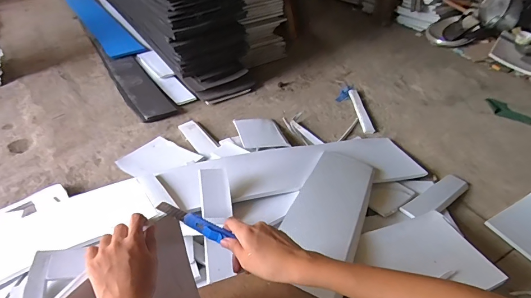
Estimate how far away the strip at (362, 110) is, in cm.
129.6
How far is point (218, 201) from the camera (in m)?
0.81
